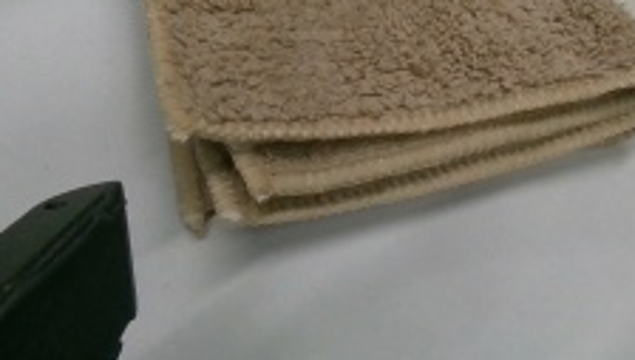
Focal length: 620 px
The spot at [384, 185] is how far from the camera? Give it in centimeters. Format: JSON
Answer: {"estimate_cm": 14.2}
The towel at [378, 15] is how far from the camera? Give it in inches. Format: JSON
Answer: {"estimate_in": 6.3}
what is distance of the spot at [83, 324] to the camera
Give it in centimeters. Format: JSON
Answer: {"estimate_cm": 7.8}
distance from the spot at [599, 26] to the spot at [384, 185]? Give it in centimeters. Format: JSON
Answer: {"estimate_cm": 7.8}
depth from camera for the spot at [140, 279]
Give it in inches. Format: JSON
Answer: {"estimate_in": 5.1}
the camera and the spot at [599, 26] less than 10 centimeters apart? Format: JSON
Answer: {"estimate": false}
